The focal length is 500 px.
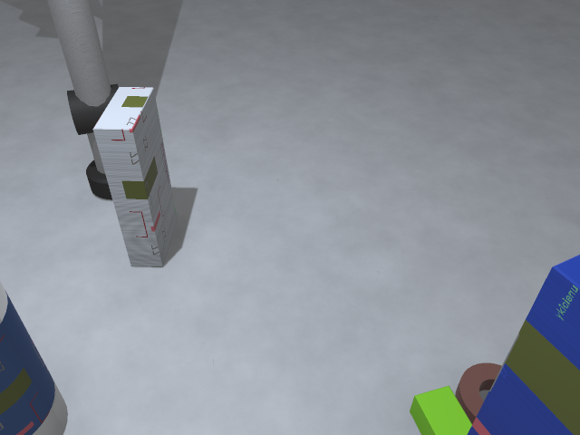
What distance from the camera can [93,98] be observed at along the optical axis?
606mm

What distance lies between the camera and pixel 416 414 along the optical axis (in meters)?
0.448

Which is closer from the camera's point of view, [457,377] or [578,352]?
[578,352]

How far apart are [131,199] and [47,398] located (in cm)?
20.7

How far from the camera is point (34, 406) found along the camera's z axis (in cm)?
39.5

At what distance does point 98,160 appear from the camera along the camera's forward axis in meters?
0.669

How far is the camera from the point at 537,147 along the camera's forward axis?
2.656 feet

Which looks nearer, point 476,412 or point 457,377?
point 476,412

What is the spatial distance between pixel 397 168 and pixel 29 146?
57.7cm

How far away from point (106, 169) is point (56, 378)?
0.686 feet

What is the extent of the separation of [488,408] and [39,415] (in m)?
0.342

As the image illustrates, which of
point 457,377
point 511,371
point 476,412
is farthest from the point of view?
point 457,377

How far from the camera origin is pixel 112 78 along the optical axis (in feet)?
3.217

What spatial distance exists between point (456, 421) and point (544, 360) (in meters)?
0.244

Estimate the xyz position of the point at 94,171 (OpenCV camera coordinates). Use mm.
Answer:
(-266, -62, 684)

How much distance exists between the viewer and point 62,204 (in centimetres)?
68.5

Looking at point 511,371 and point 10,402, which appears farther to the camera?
point 10,402

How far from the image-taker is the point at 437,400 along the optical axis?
440 millimetres

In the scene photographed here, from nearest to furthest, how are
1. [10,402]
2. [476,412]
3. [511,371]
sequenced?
[511,371]
[10,402]
[476,412]

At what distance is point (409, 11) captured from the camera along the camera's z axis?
1.297 meters

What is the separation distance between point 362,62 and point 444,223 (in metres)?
0.515

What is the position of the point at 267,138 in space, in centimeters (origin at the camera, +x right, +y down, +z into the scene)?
(-3.6, -13.0, 82.1)

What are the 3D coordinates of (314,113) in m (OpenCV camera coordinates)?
(0.042, -0.183, 0.884)
